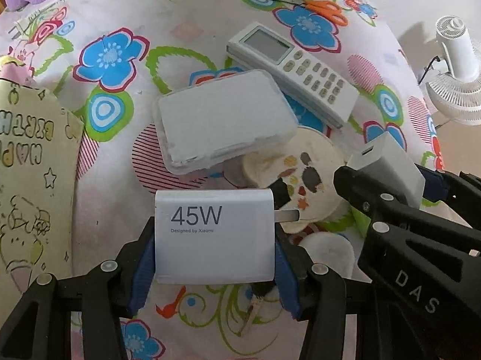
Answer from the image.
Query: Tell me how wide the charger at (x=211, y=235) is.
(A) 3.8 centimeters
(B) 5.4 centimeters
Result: B
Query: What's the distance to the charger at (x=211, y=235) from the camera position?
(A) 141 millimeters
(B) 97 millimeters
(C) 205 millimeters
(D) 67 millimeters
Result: B
